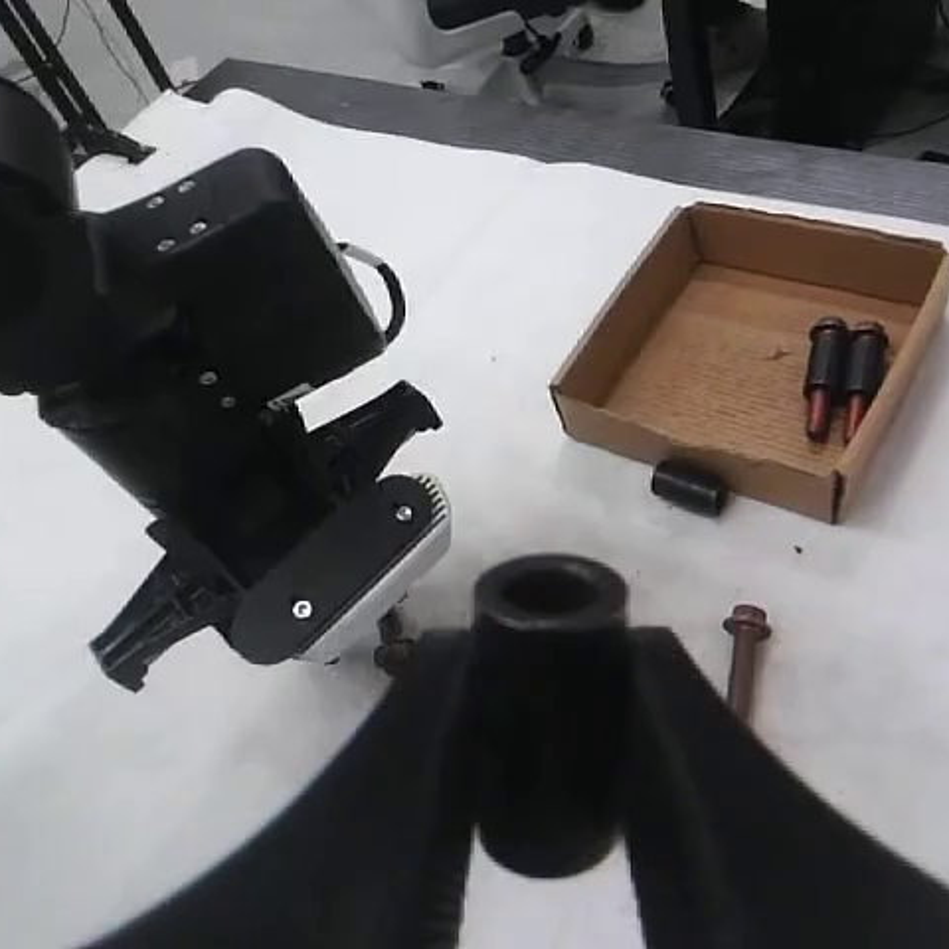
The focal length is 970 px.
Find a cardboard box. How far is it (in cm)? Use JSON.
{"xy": [689, 366], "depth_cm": 52.9}
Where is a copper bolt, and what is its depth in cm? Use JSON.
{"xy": [746, 623], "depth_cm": 41.5}
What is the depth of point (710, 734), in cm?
9.0
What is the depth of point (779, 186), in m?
0.615
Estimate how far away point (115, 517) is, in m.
0.553
